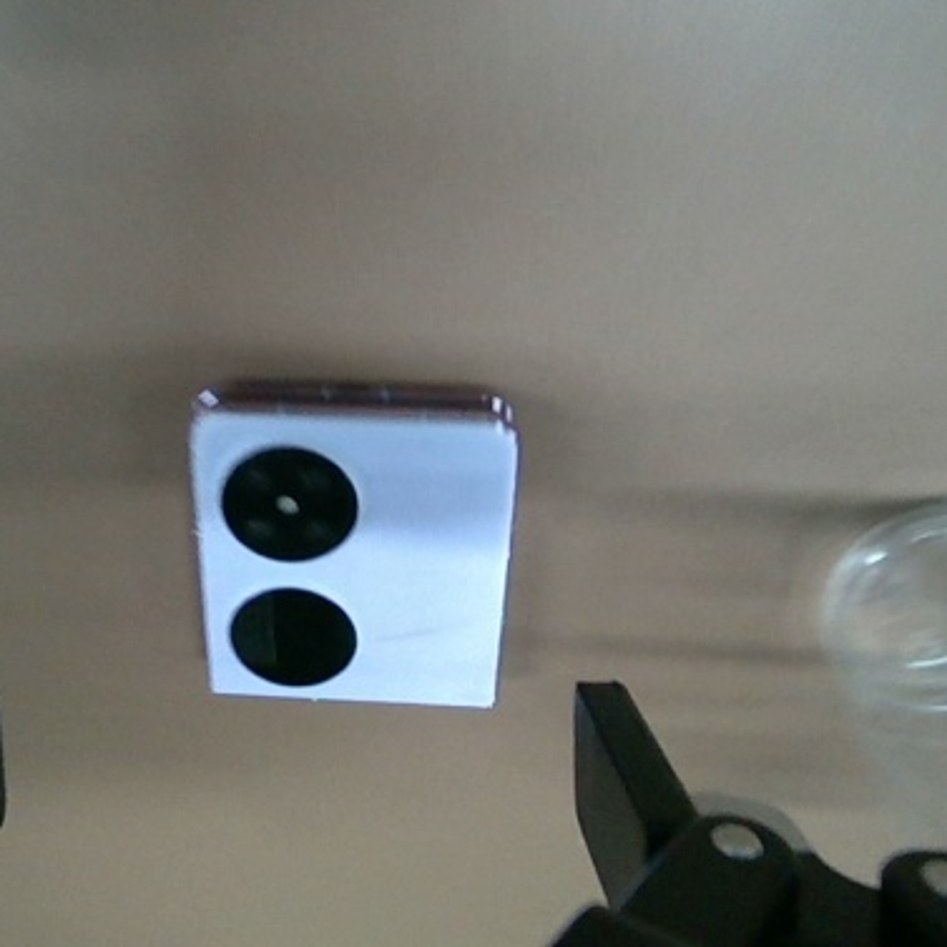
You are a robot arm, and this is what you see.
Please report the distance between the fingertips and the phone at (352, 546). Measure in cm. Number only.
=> 7.0
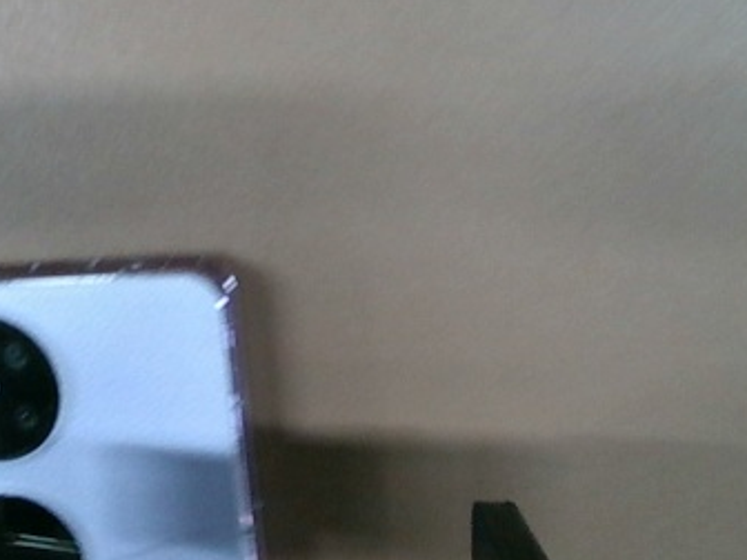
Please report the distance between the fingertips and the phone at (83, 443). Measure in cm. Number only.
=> 3.1
